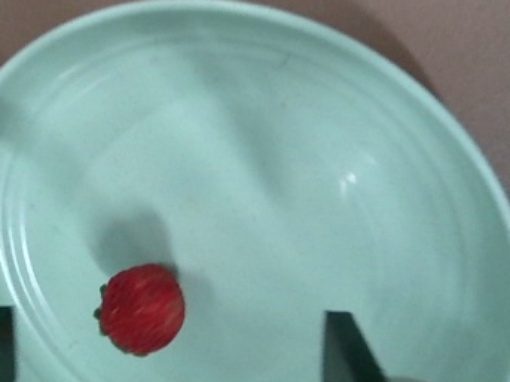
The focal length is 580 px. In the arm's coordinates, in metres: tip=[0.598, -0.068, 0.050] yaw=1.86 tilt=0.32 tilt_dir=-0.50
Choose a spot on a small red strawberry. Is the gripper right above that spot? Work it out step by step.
Small red strawberry: at (139, 315)
Going straight down, the gripper lands at: (210, 253)
Offset right in the image ≈ -0.020 m
Offset up in the image ≈ -0.014 m
Image right, in the arm's axes = (cos(yaw), sin(yaw)) = (cos(1.86), sin(1.86)) = (-0.285, 0.958)
Image up, in the arm's axes = (-sin(yaw), cos(yaw)) = (-0.958, -0.285)
Move = offset right × image right + offset up × image up = -0.020 × (-0.285, 0.958) + (-0.014) × (-0.958, -0.285) = (0.019, -0.015) m
Target = tip + move = (0.598, -0.068) + (0.019, -0.015) = (0.617, -0.083) m
Distance to move = √(0.019² + (-0.015)²) = 0.024 m
Lined up (within 0.02 m)? 0.024 ≥ 0.02, so no
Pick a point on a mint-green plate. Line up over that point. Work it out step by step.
Mint-green plate: at (228, 141)
Going straight down, the gripper lands at: (210, 253)
Offset right in the image ≈ 0.007 m
Offset up in the image ≈ 0.045 m
Image right, in the arm's axes = (cos(yaw), sin(yaw)) = (cos(1.86), sin(1.86)) = (-0.285, 0.958)
Image up, in the arm's axes = (-sin(yaw), cos(yaw)) = (-0.958, -0.285)
Move = offset right × image right + offset up × image up = 0.007 × (-0.285, 0.958) + 0.045 × (-0.958, -0.285) = (-0.045, -0.006) m
Target = tip + move = (0.598, -0.068) + (-0.045, -0.006) = (0.553, -0.074) m
Distance to move = √((-0.045)² + (-0.006)²) = 0.045 m
Lined up already (within 0.02 m)? 0.045 ≥ 0.02, so no
